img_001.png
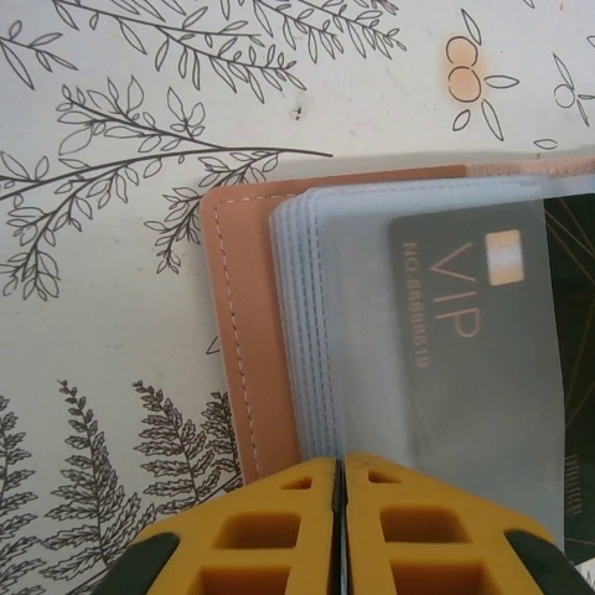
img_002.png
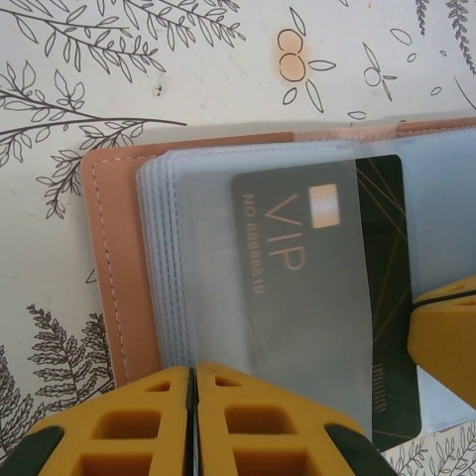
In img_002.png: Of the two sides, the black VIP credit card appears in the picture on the right.
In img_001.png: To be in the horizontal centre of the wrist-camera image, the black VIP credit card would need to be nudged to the left.
